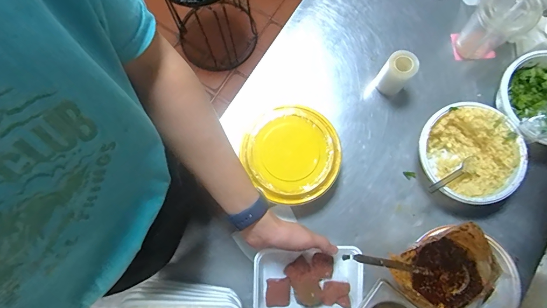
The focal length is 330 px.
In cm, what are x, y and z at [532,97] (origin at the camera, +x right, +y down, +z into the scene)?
(48.7, -10.7, 62.0)

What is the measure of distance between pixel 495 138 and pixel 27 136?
652mm

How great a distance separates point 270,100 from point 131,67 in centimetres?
36.8

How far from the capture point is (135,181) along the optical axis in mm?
355

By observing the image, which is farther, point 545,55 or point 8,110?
point 545,55

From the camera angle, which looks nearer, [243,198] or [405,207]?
[243,198]

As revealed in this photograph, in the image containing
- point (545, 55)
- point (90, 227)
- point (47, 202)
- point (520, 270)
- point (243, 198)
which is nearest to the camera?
point (47, 202)

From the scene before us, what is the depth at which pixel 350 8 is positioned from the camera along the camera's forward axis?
2.222 feet

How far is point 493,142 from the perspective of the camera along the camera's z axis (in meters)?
0.574

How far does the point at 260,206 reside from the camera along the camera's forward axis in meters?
0.440

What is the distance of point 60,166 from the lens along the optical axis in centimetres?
26.9

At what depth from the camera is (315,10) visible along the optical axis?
2.236 ft

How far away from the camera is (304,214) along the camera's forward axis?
58.9 cm

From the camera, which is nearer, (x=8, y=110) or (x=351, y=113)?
(x=8, y=110)

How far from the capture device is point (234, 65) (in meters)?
1.485

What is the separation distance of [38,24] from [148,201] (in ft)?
0.711

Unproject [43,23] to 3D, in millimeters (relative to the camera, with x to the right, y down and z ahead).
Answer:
(-145, -82, 208)

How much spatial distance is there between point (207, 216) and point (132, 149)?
283 mm

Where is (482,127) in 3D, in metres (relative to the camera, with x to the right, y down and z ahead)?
(0.363, -0.045, 0.573)

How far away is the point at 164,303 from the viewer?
440 millimetres

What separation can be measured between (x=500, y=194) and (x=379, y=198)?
19.2 cm

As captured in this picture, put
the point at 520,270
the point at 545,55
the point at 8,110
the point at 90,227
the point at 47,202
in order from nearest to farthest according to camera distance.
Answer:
the point at 8,110 → the point at 47,202 → the point at 90,227 → the point at 520,270 → the point at 545,55

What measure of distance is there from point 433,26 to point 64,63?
2.192 ft
